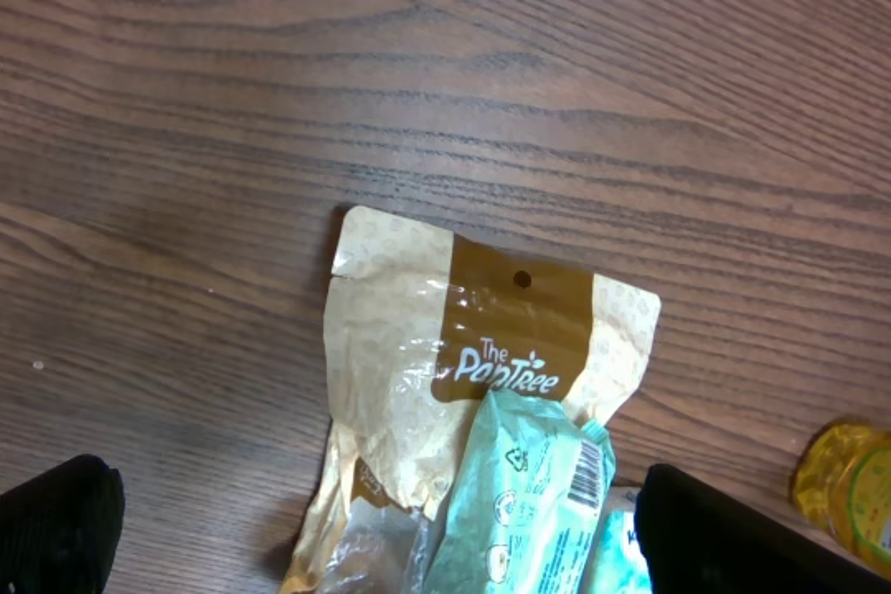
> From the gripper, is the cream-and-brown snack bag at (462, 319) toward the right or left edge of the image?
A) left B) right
B
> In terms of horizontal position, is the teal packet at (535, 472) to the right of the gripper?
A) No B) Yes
B
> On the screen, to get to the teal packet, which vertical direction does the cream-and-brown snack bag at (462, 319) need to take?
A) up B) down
B
